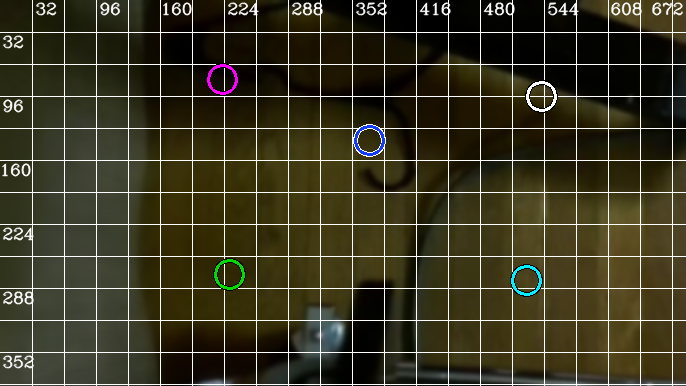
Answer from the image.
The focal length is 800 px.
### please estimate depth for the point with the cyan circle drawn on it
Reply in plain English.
Approximately 84.3 cm.

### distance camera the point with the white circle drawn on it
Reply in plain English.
Maybe 86.5 cm.

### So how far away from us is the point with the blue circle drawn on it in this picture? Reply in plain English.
I'd estimate 87.7 cm.

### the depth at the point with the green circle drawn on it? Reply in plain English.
Estimated at 87.2 cm.

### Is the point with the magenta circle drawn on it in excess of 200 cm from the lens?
No.

